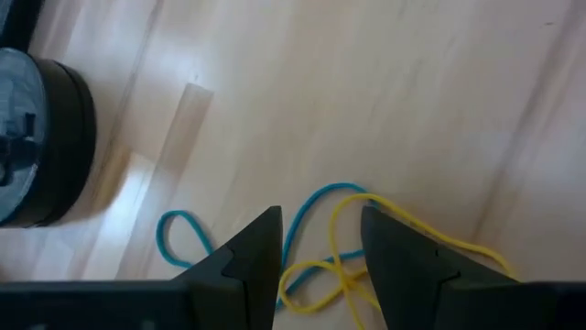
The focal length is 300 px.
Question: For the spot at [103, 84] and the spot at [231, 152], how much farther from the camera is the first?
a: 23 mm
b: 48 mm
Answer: b

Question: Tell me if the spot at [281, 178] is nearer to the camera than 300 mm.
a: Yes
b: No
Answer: a

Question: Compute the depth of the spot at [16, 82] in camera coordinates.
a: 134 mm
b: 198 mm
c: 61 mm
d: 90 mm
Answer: b

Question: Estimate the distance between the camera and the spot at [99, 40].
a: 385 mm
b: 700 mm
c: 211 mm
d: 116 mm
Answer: c

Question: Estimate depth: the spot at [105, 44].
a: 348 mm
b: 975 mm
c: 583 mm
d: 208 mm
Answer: d

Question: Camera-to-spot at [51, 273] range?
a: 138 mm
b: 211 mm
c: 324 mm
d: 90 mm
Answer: b

